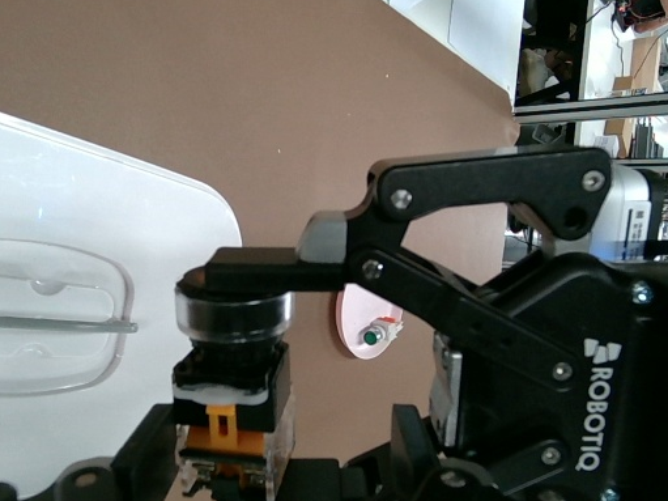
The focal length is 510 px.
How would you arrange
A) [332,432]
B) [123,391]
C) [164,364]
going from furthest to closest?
[332,432]
[164,364]
[123,391]

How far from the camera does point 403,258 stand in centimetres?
13.6

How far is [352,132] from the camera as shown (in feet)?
2.637

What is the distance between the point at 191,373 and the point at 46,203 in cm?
24.2

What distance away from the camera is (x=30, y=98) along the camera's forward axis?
0.435 meters

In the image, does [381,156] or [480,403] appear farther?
[381,156]

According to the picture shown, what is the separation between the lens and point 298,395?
2.478 ft

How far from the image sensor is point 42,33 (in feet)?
1.436

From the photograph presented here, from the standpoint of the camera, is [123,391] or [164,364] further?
[164,364]

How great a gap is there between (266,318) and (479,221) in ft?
3.834

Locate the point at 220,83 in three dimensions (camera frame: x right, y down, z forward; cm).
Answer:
(-13.5, -19.8, 59.6)

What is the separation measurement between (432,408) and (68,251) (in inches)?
10.58

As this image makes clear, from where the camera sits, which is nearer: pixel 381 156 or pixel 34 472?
pixel 34 472

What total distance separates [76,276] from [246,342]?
0.831 ft

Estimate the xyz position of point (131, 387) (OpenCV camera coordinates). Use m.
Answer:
(-0.151, 0.102, 0.371)

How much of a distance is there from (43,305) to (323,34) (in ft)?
1.861

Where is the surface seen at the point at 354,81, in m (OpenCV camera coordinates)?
(0.032, -0.265, 0.799)

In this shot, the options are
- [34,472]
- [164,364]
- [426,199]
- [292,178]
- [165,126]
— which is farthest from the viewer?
[292,178]

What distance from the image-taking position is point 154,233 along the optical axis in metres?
0.376

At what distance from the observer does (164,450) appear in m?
0.141

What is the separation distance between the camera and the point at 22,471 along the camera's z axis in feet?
1.033

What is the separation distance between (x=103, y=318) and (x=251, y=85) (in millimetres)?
387

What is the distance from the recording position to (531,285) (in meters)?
0.138
